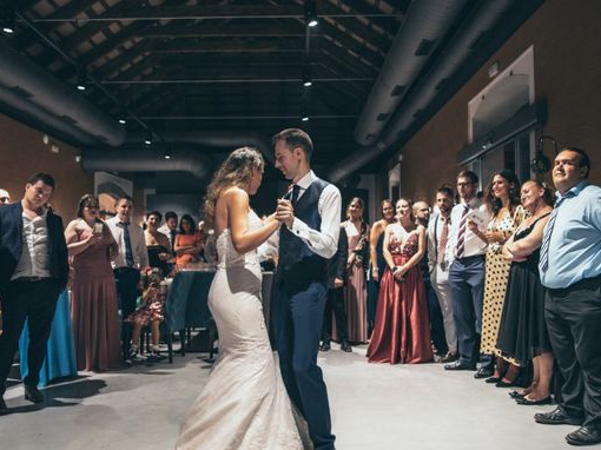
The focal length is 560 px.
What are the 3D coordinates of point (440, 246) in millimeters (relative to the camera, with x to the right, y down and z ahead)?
(1345, 212, 5420)

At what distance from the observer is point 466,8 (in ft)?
22.7

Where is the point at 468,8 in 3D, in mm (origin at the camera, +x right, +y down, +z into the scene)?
(2033, -2615, 6920)

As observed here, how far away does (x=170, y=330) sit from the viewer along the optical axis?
17.1 feet

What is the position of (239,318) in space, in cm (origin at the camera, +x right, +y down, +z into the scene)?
(-27, 42, 252)

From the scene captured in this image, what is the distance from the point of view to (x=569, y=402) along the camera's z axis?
10.7ft

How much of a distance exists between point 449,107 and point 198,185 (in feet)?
29.2

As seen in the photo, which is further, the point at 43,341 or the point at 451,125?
the point at 451,125

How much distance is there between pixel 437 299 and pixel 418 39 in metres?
2.71

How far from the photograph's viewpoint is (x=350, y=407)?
12.0ft

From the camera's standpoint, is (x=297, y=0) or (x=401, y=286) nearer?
(x=401, y=286)

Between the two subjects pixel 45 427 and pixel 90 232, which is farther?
pixel 90 232

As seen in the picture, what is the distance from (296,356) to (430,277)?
11.9 feet

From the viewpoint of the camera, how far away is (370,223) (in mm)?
16662

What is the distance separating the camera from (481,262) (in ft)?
15.5

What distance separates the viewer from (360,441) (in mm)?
2939

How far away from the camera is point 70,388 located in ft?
14.1

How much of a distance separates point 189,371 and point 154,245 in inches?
89.0

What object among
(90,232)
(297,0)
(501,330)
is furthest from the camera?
(297,0)

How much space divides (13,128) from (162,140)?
3.91m

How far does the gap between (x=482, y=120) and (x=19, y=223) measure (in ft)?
17.5

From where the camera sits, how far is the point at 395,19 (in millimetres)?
8457

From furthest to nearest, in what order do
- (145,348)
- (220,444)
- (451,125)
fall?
(451,125) → (145,348) → (220,444)
